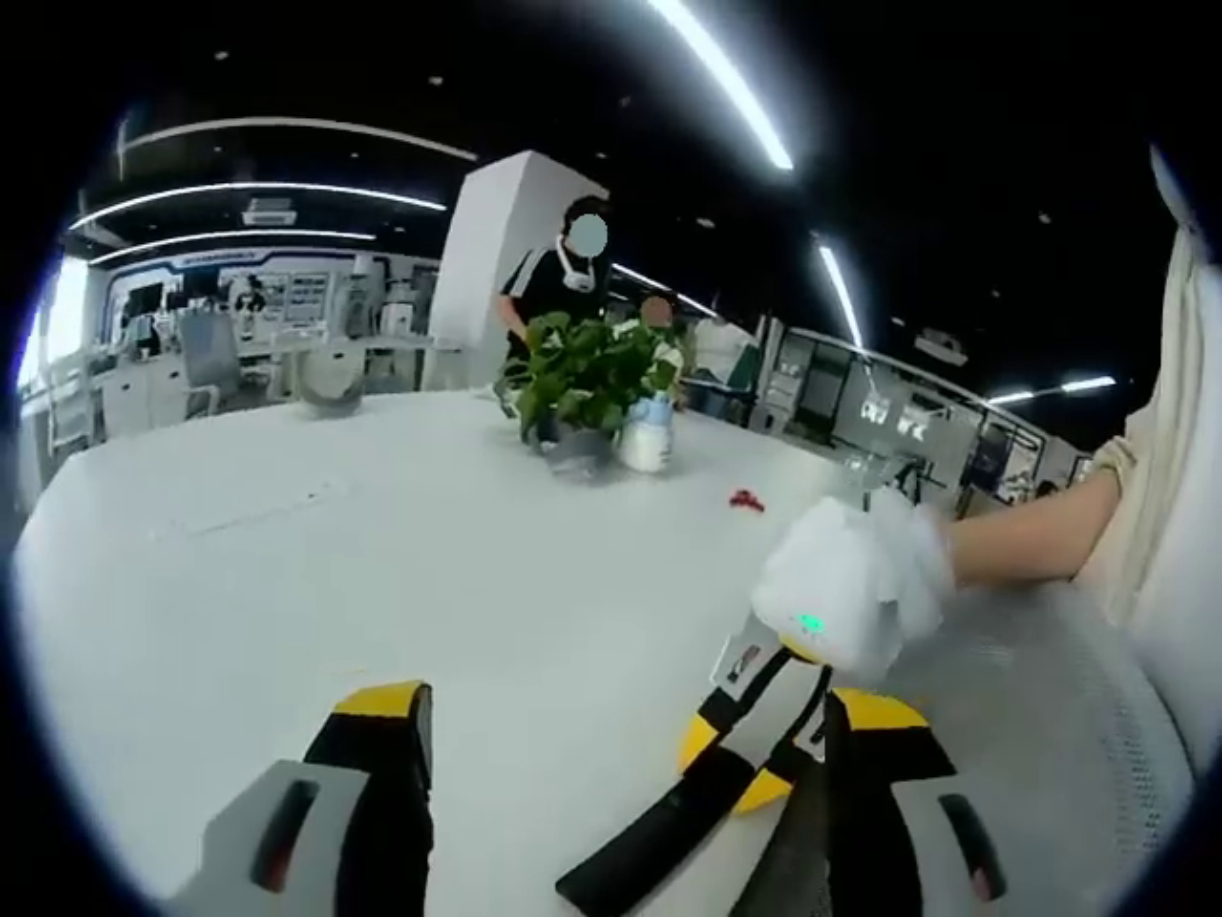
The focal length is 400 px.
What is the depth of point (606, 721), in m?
0.254
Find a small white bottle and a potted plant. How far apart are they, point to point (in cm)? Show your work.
Small white bottle: at (646, 438), depth ≈ 75.2 cm
Potted plant: at (592, 367), depth ≈ 69.7 cm
Difference in the image plane ≈ 15.6 cm
Depth difference = 75.2 - 69.7 = 5.5 cm
Total distance = sqrt(difference in the image plane^2 + depth difference^2) = sqrt(15.6^2 + 5.5^2) = 16.5 cm
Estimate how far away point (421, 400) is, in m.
0.961
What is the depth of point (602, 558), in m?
0.461
